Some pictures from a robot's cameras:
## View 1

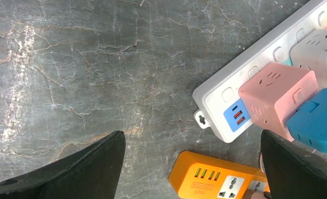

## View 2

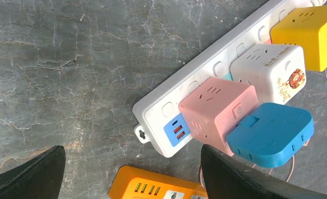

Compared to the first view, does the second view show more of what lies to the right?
yes
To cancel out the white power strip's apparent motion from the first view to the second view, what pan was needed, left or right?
left
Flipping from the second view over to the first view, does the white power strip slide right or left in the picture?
right
